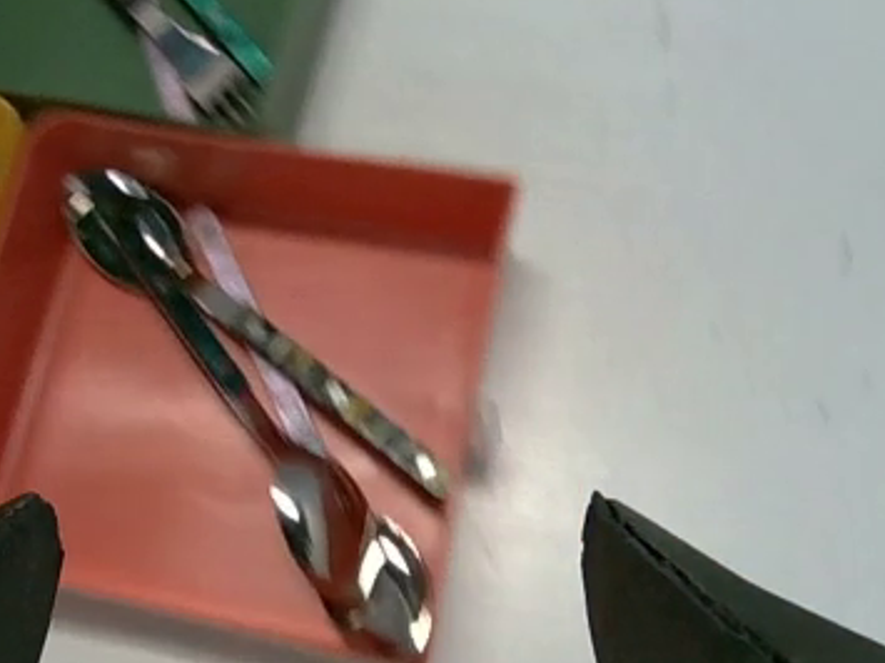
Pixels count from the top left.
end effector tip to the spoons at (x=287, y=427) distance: 10 in
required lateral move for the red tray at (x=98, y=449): left
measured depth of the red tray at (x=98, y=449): 16 in
